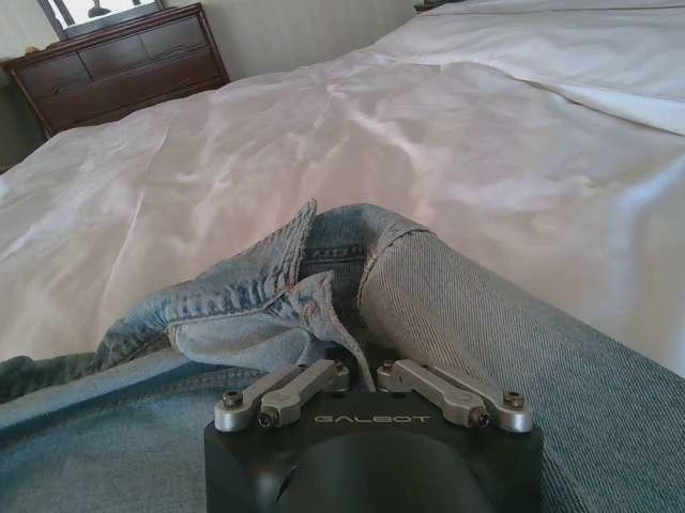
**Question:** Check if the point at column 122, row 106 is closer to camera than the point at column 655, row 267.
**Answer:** No

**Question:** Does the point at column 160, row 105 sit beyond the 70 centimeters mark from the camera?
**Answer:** Yes

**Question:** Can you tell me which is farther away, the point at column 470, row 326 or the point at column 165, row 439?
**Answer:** The point at column 165, row 439

